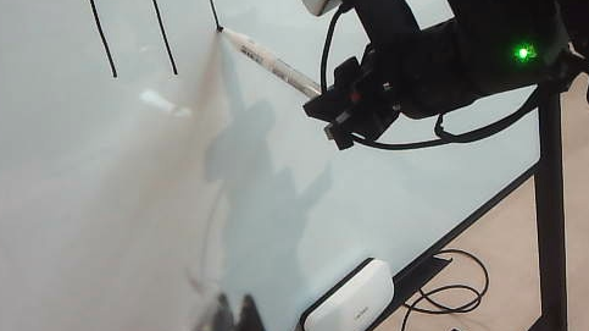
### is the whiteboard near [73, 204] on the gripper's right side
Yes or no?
No

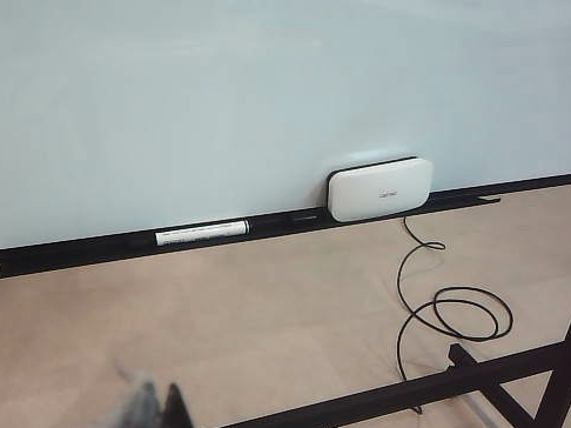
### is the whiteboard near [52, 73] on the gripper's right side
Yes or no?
No

